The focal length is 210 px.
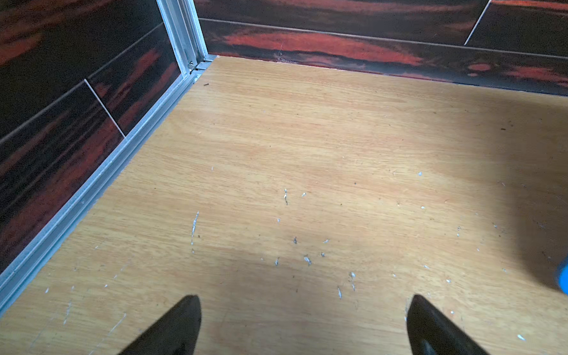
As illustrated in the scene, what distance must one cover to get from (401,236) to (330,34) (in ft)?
1.06

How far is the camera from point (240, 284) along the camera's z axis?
0.543ft

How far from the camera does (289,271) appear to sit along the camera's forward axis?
0.17m

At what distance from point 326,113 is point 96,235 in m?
0.28

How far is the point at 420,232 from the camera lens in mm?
186

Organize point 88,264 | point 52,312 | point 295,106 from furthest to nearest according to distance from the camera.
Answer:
point 295,106, point 88,264, point 52,312

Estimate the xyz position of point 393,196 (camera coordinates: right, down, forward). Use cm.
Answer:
(11.1, 1.8, 21.0)

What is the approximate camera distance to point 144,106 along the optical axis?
1.106 ft

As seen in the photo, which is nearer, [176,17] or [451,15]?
[451,15]

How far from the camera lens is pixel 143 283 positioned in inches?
6.84

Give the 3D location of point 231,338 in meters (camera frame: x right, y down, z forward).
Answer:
(-0.035, 0.102, 0.144)

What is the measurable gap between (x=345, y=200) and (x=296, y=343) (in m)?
0.12

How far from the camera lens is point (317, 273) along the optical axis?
16.8 centimetres

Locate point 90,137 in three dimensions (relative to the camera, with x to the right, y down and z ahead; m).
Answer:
(-0.232, -0.045, 0.273)

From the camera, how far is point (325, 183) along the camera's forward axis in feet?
0.73

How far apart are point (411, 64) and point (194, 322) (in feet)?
1.47

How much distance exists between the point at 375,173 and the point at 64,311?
28.4 cm

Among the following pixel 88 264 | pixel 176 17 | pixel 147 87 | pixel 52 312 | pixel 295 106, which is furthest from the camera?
pixel 176 17

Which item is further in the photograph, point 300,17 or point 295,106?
point 300,17

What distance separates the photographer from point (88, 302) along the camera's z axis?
16.7 centimetres

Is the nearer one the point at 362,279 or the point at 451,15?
the point at 362,279

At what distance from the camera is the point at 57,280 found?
178 millimetres
